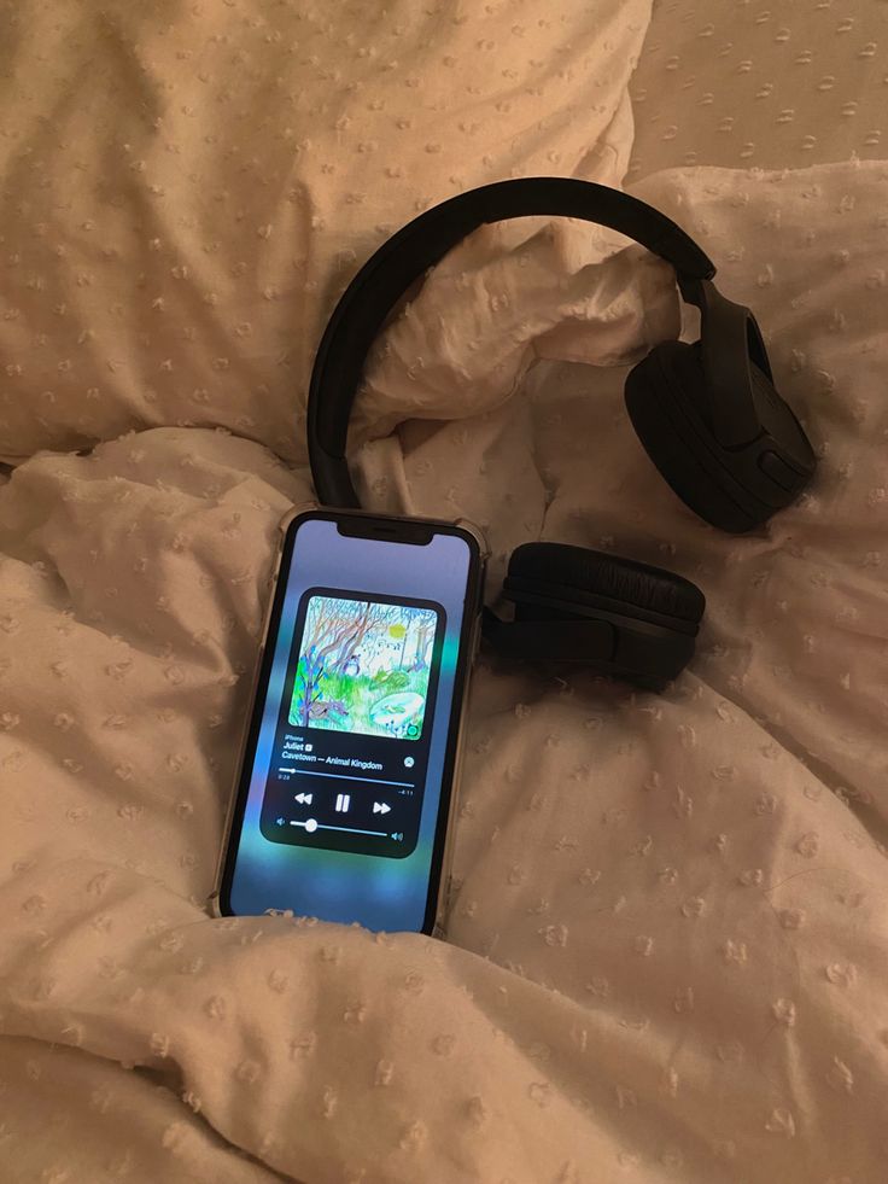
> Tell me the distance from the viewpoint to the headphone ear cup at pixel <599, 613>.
51.9 cm
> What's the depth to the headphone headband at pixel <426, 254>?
55.9 cm
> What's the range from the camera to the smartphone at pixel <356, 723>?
54.2 cm
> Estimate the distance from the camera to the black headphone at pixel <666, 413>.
51.8 cm
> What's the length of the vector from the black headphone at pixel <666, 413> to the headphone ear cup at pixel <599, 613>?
7.5 cm
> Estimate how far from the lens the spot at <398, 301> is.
57.6 cm
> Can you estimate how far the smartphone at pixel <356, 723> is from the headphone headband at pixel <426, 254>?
18.1 cm
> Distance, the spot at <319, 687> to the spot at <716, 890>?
16.4 cm
